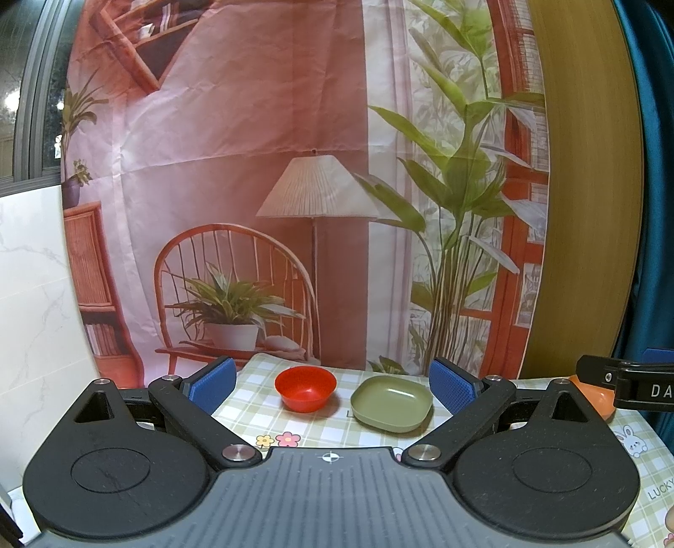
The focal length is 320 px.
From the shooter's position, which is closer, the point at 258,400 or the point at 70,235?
the point at 258,400

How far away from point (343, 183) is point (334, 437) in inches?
18.00

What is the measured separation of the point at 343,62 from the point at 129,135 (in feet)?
1.648

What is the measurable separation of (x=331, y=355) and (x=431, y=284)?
292mm

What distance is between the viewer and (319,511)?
1.70 inches

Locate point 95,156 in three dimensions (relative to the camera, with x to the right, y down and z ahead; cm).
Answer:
(-59.6, -31.8, 58.0)

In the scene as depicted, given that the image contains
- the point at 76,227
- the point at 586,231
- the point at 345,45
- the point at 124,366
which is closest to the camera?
the point at 345,45

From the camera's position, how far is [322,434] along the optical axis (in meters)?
0.496

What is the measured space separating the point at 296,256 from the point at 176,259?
0.286 m

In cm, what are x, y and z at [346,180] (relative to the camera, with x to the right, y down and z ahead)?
(3.0, -19.1, 57.0)

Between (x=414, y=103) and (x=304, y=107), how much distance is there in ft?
0.679

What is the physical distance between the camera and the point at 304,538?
3.7cm

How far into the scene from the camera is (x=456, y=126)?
1.676ft

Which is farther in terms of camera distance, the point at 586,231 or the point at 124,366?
the point at 124,366

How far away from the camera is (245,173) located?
58.1cm

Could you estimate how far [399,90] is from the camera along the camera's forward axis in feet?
1.636

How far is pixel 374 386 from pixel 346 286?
0.704 ft

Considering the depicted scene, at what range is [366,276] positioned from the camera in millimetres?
645

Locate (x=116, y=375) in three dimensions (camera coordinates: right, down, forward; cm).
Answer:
(-68.4, 29.7, 79.8)

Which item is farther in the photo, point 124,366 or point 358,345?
point 124,366

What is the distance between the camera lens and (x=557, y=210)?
1.827 ft

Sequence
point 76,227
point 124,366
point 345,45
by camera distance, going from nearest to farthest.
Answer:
1. point 345,45
2. point 76,227
3. point 124,366

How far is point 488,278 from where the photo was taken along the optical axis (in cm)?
60.2
